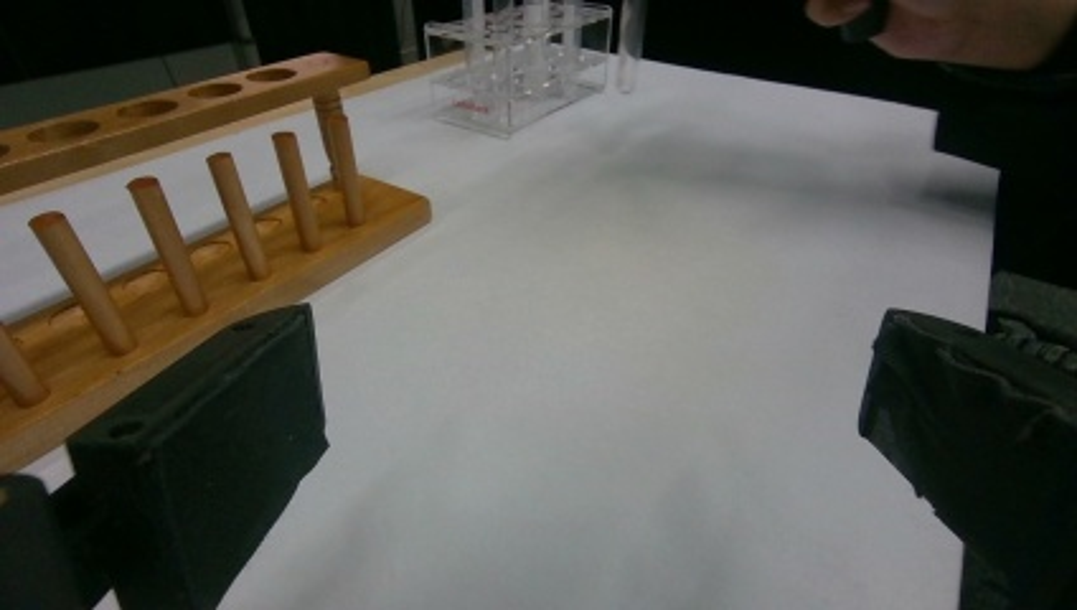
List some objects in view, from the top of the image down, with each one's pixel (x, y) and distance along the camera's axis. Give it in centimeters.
- clear test tube: [501, 26]; 44.0 cm
- clear plastic test tube rack: [521, 62]; 44.5 cm
- wooden test tube rack: [59, 369]; 20.5 cm

